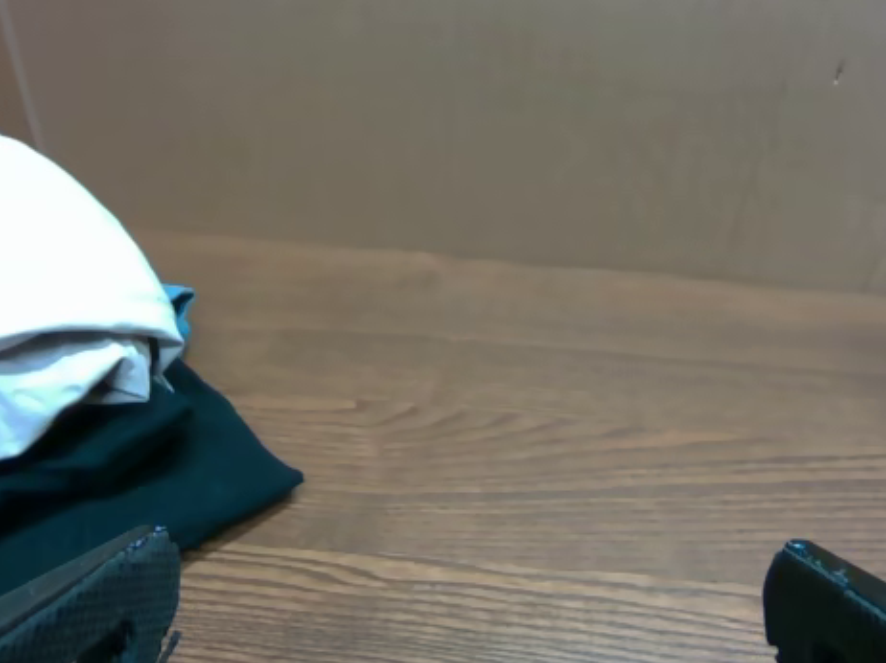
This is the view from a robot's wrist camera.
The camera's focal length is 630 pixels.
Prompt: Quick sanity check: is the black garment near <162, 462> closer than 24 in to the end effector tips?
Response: yes

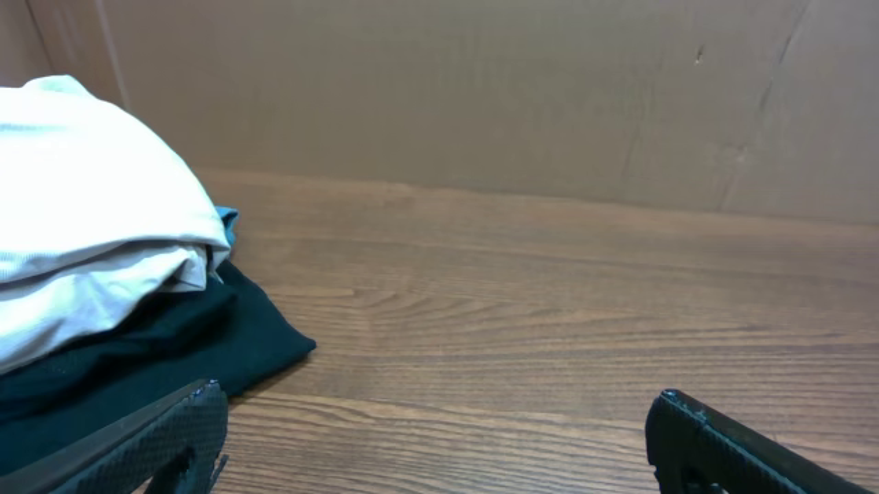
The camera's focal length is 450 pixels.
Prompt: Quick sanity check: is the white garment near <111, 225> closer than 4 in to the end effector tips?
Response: no

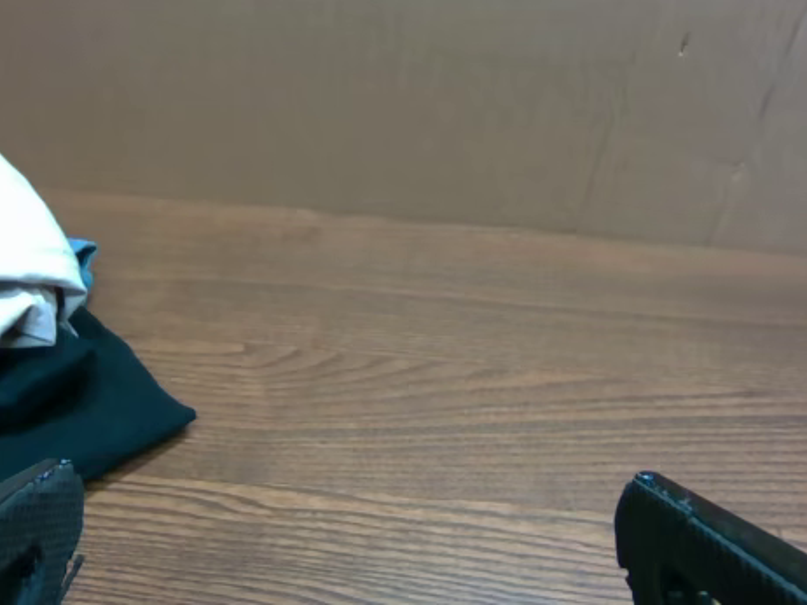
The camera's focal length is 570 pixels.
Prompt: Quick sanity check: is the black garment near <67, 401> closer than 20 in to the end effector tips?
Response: yes

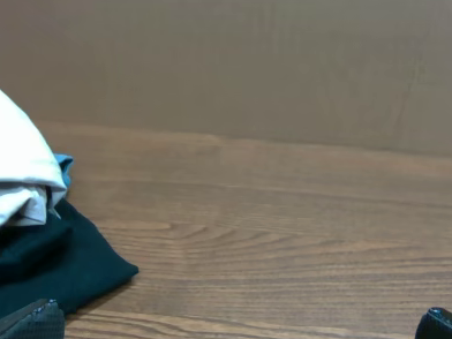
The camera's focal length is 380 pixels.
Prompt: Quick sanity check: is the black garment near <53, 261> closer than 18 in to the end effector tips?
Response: yes

